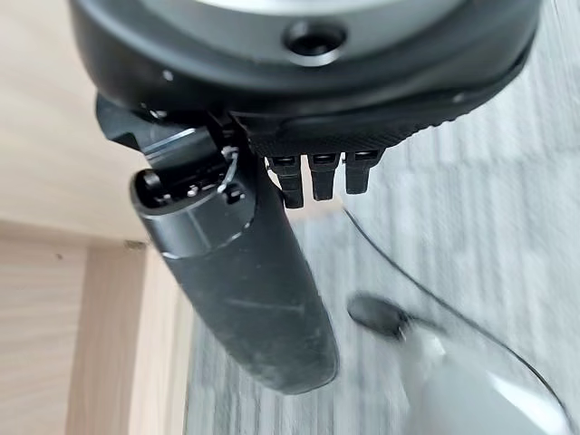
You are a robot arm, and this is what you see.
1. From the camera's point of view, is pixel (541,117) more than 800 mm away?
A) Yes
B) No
B) No
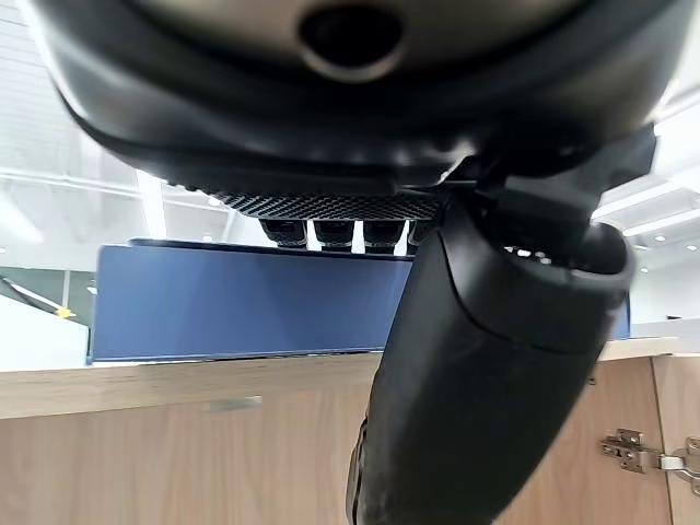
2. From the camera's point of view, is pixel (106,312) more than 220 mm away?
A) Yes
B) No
B) No
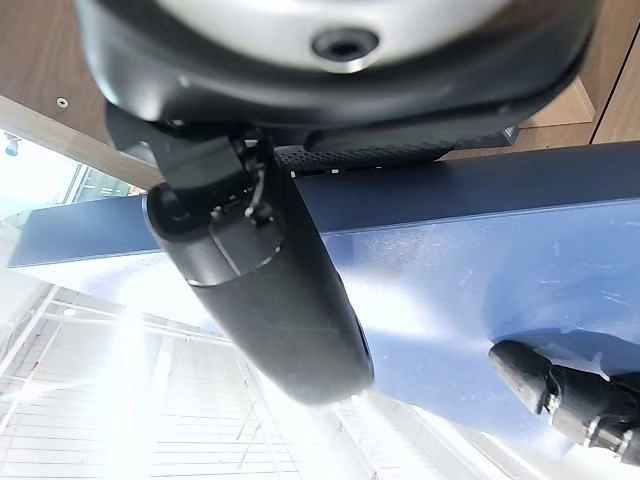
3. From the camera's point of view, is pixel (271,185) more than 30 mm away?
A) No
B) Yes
B) Yes
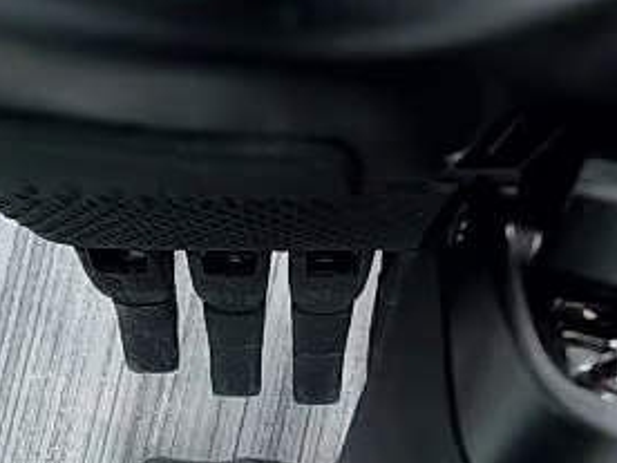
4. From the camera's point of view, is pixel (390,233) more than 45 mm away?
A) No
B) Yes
B) Yes
